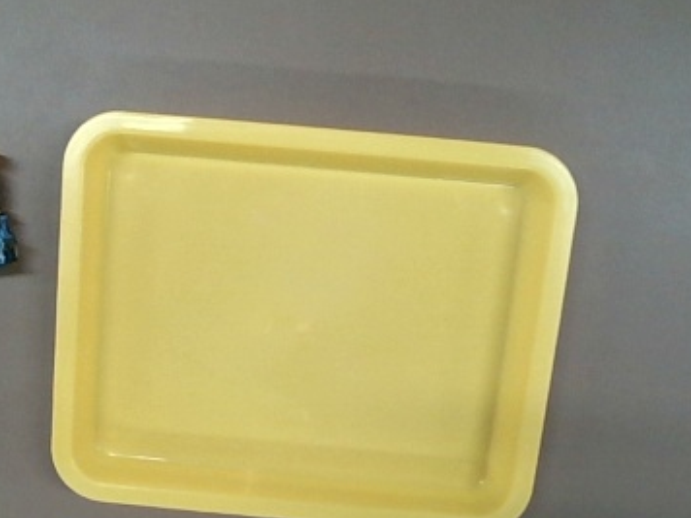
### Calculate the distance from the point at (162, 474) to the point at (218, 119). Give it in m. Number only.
0.252

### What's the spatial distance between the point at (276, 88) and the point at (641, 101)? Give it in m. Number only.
0.242

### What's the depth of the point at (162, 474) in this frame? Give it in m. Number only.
0.516

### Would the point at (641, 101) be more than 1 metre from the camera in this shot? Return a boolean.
False

